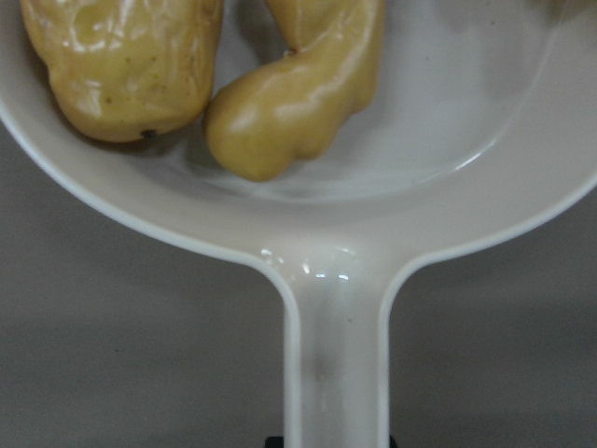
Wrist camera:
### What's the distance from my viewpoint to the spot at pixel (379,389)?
12.9cm

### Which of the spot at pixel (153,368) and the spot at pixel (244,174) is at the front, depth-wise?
the spot at pixel (244,174)

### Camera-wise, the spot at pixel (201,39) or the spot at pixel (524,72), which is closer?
the spot at pixel (201,39)

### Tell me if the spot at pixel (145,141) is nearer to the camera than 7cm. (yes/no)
no

